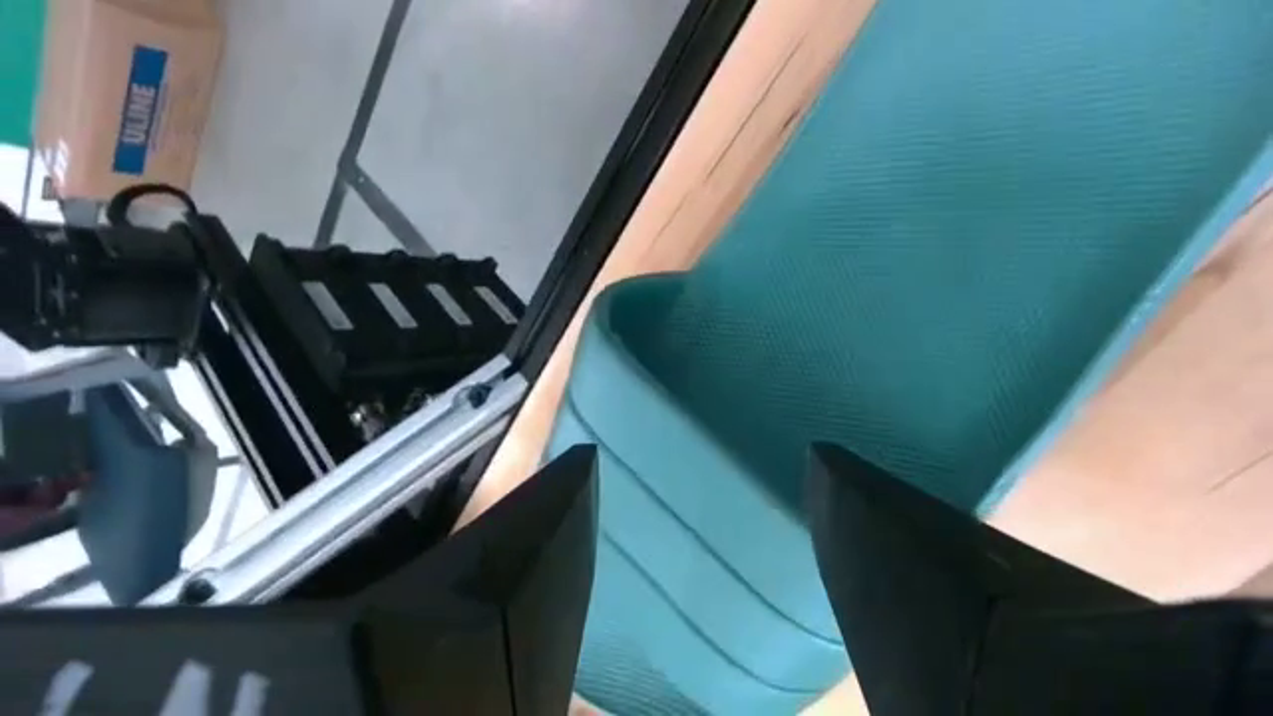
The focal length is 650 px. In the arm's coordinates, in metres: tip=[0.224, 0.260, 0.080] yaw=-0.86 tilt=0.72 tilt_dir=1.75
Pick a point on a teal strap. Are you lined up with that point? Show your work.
Teal strap: pixel (955, 299)
Spot straight below the gripper: (850, 427)
Offset right in the picture ≈ 0.024 m
Offset up in the picture ≈ 0.031 m
Picture right, in the arm's axes = (cos(yaw), sin(yaw)) = (cos(-0.86), sin(-0.86)) = (0.652, -0.758)
Picture up, in the arm's axes = (-sin(yaw), cos(yaw)) = (0.758, 0.652)
Move = offset right × picture right + offset up × picture up = 0.024 × (0.652, -0.758) + 0.031 × (0.758, 0.652) = (0.039, 0.002) m
Goal = tip + move = (0.224, 0.260) + (0.039, 0.002) = (0.263, 0.262) m
Distance to move = √(0.039² + 0.002²) = 0.039 m
Lined up (within 0.02 m)? 0.039 ≥ 0.02, so no
